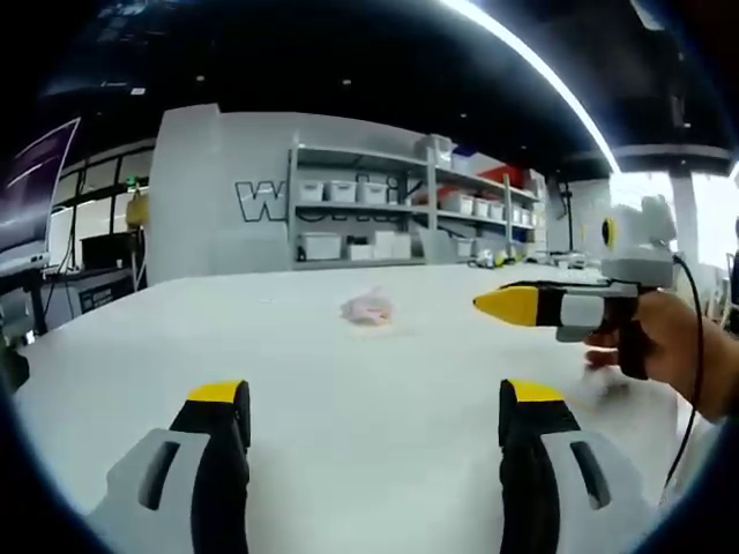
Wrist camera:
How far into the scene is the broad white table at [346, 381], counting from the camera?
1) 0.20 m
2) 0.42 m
1) 0.20 m
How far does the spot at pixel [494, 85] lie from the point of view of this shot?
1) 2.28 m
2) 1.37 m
1) 2.28 m
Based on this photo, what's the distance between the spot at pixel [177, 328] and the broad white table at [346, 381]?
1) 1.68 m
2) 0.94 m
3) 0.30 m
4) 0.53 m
3) 0.30 m
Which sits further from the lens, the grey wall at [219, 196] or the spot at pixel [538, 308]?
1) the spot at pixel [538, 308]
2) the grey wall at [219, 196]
2) the grey wall at [219, 196]
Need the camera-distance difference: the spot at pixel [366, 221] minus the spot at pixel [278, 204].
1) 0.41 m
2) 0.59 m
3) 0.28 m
2) 0.59 m
